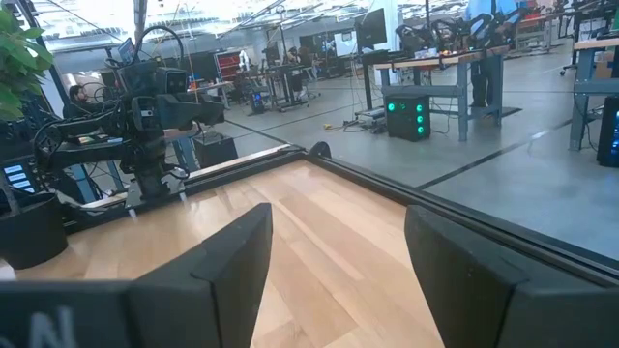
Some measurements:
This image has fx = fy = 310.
Compute the depth of pixel [412, 73] in camera coordinates.
=> 12.9ft
Find the distance between pixel [283, 305] and the camera.
=> 1.1ft
Tell me how far into the scene pixel [259, 129] sits, measured from the camera.
=> 16.4ft
What distance is pixel [498, 196] from the camera at?
=> 7.4ft
Depth to pixel [363, 94], please.
=> 17.2ft
I'd like to know the distance between pixel [283, 305] and pixel [259, 129].
=> 15.7ft
